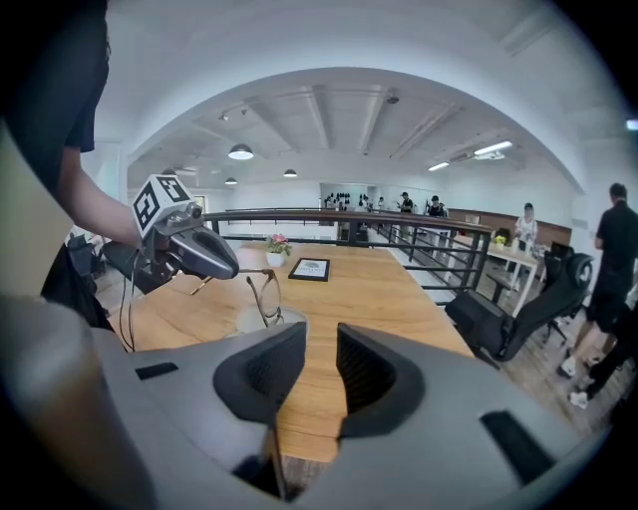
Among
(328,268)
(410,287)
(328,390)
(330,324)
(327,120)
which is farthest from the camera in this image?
(327,120)

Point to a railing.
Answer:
(420, 240)

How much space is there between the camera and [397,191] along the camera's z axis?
5.397 m

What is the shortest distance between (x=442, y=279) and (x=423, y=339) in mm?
2096

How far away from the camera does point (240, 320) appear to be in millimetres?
297

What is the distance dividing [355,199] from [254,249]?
18.255ft

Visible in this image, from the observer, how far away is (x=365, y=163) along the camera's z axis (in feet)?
16.947

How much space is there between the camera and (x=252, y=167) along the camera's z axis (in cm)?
547.0

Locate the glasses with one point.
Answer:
(266,295)

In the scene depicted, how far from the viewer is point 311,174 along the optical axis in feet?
18.066

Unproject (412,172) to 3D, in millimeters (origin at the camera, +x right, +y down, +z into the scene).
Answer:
(3589, -3184, 5026)

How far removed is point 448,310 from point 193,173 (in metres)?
7.335

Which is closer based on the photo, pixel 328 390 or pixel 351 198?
pixel 328 390

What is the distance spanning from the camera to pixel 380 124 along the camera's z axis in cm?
325.9

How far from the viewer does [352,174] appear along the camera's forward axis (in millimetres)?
5378

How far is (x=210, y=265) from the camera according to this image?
18.0 cm

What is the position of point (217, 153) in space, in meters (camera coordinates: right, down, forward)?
(-3.813, -3.673, 4.326)

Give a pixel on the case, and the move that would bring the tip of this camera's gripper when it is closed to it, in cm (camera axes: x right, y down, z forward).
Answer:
(251, 320), offset (-14.7, 9.6, 19.6)

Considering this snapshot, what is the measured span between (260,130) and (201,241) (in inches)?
204.32

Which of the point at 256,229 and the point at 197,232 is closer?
the point at 197,232
